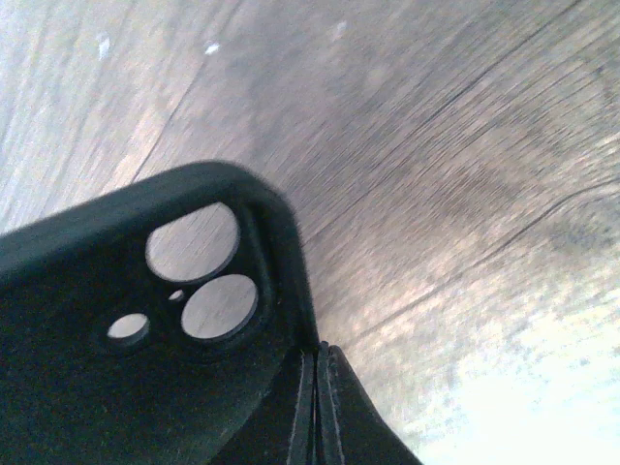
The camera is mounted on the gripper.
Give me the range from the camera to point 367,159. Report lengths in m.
about 0.125 m
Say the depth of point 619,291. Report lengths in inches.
about 3.9 in
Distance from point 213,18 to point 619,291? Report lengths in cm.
about 16.1 cm
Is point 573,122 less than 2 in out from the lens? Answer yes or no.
no
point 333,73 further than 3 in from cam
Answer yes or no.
yes
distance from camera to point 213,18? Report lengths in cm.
about 14.5 cm
